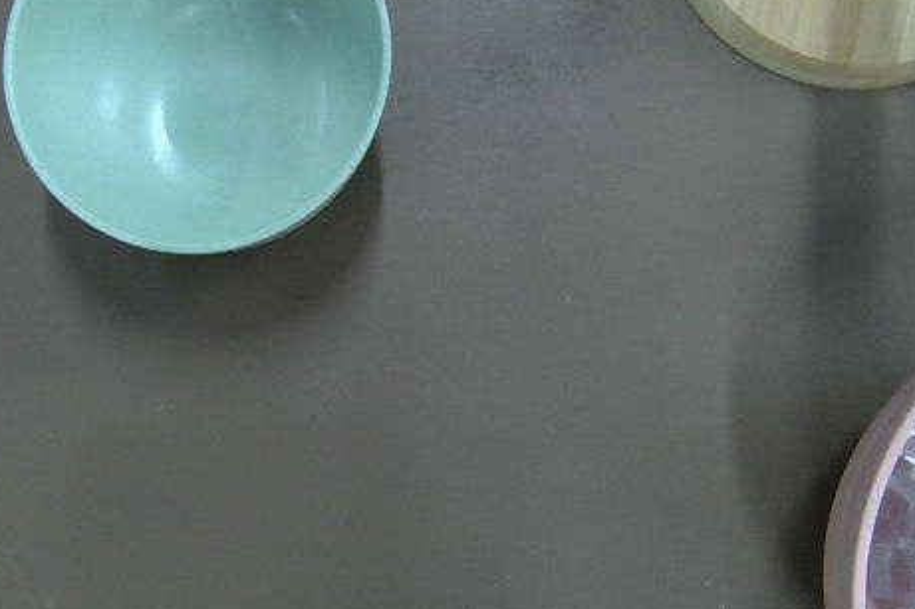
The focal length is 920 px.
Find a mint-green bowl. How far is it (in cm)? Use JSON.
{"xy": [199, 66], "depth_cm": 36.4}
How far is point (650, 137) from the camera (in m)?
0.359
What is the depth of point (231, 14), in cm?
36.1
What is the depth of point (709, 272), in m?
0.355
